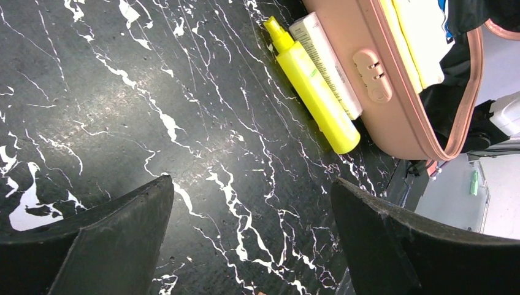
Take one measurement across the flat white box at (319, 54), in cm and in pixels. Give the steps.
Real size ≈ 16.4 cm
Edge pixels: (300, 18), (354, 119)
Size in the image = √((354 - 300)² + (119 - 18)²) = 115 px
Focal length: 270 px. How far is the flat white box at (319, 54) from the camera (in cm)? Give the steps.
Depth = focal length · real size / size in the image = 270 · 16.4 / 115 = 38.5 cm
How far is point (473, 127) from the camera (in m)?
0.53
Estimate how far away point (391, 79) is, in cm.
34.0
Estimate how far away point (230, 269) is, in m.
0.29
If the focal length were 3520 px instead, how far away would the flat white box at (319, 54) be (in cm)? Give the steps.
Depth = focal length · real size / size in the image = 3520 · 16.4 / 115 = 502.0 cm
